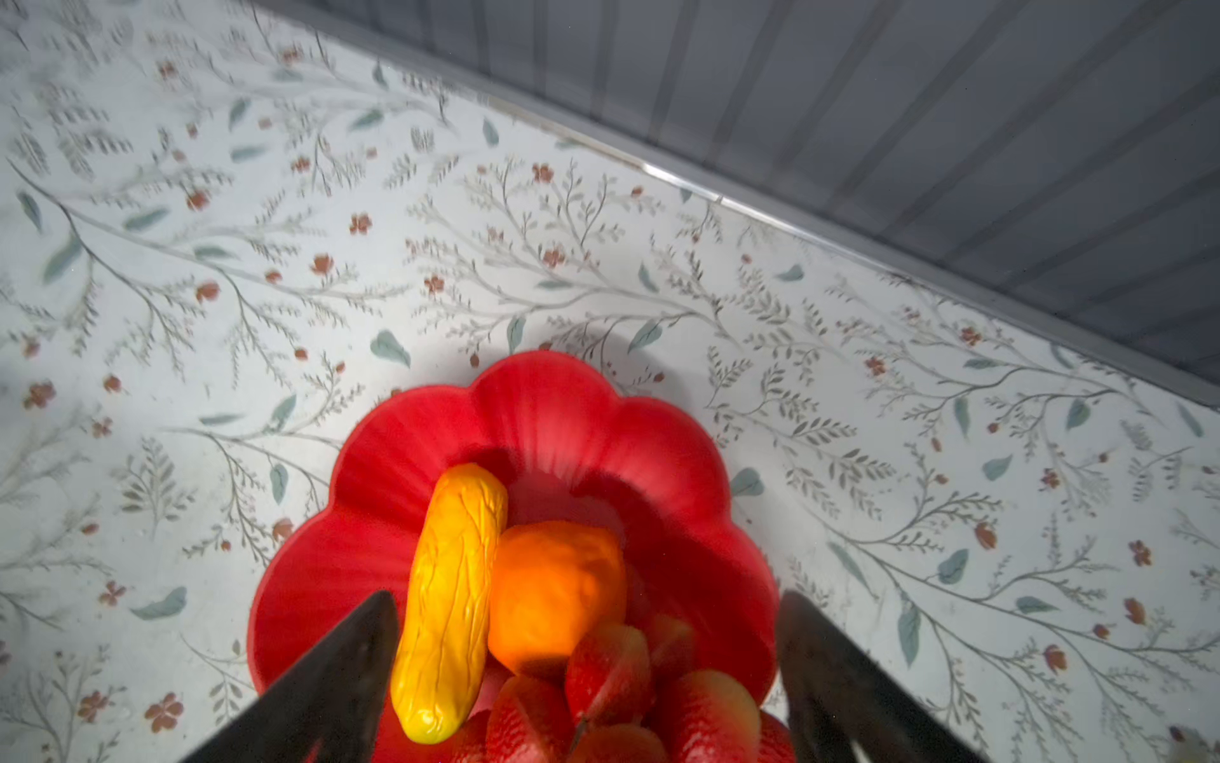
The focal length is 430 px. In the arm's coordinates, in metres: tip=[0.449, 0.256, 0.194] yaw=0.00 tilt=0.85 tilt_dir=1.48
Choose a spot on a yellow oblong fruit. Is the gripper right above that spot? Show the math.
Yellow oblong fruit: pixel (442, 645)
Going straight down, the gripper lands at: (558, 584)
Gap right in the image ≈ -0.054 m
Gap up in the image ≈ -0.026 m
Image right, in the arm's axes = (cos(yaw), sin(yaw)) = (cos(0.00), sin(0.00)) = (1.000, 0.000)
Image up, in the arm's axes = (-sin(yaw), cos(yaw)) = (0.000, 1.000)
Move = gap right · image right + gap up · image up = -0.054 · (1.000, 0.000) + (-0.026) · (0.000, 1.000) = (-0.054, -0.026) m
New position = tip + move = (0.449, 0.256) + (-0.054, -0.026) = (0.395, 0.230) m
Length of the move = √((-0.054)² + (-0.026)²) = 0.060 m
Lined up (within 0.02 m)? 0.060 ≥ 0.02, so no
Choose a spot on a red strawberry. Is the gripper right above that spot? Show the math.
Red strawberry: pixel (527, 724)
Going straight down, the gripper lands at: (558, 584)
Gap right in the image ≈ -0.012 m
Gap up in the image ≈ -0.044 m
Image right, in the arm's axes = (cos(yaw), sin(yaw)) = (cos(0.00), sin(0.00)) = (1.000, 0.000)
Image up, in the arm's axes = (-sin(yaw), cos(yaw)) = (0.000, 1.000)
Move = gap right · image right + gap up · image up = -0.012 · (1.000, 0.000) + (-0.044) · (0.000, 1.000) = (-0.012, -0.044) m
New position = tip + move = (0.449, 0.256) + (-0.012, -0.044) = (0.437, 0.212) m
Length of the move = √((-0.012)² + (-0.044)²) = 0.046 m
Lined up (within 0.02 m)? 0.046 ≥ 0.02, so no
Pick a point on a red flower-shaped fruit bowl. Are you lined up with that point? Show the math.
Red flower-shaped fruit bowl: pixel (603, 459)
Going straight down, the gripper lands at: (558, 584)
Gap right in the image ≈ 0.029 m
Gap up in the image ≈ 0.064 m
Image right, in the arm's axes = (cos(yaw), sin(yaw)) = (cos(0.00), sin(0.00)) = (1.000, 0.000)
Image up, in the arm's axes = (-sin(yaw), cos(yaw)) = (0.000, 1.000)
Move = gap right · image right + gap up · image up = 0.029 · (1.000, 0.000) + 0.064 · (0.000, 1.000) = (0.029, 0.064) m
New position = tip + move = (0.449, 0.256) + (0.029, 0.064) = (0.478, 0.320) m
Length of the move = √(0.029² + 0.064²) = 0.070 m
Lined up (within 0.02 m)? 0.070 ≥ 0.02, so no
